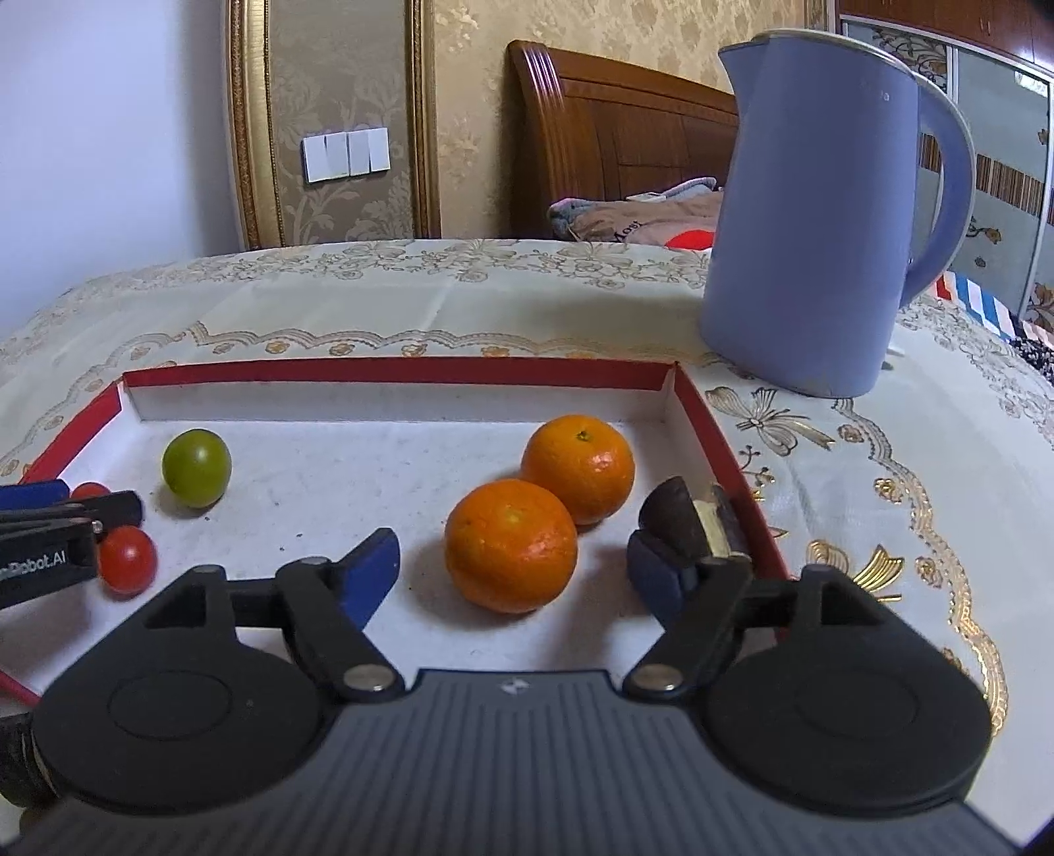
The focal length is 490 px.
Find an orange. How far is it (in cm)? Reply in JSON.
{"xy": [510, 542], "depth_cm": 14.0}
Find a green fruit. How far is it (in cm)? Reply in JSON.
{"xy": [195, 465], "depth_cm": 17.6}
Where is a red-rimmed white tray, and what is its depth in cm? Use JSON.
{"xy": [342, 450], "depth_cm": 22.3}
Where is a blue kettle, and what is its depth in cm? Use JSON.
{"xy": [810, 278], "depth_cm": 24.8}
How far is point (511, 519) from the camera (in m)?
0.145
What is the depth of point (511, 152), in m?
1.066
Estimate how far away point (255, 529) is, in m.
0.181
